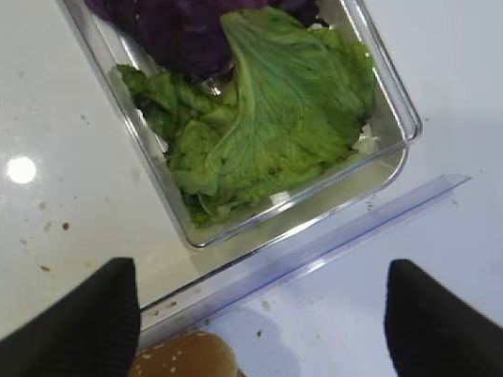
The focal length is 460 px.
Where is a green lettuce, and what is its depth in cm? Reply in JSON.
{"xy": [286, 120], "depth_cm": 25.2}
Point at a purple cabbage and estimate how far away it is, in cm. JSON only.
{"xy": [167, 0], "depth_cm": 22.8}
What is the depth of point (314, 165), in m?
0.247
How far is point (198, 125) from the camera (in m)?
0.255
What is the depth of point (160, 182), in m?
0.270
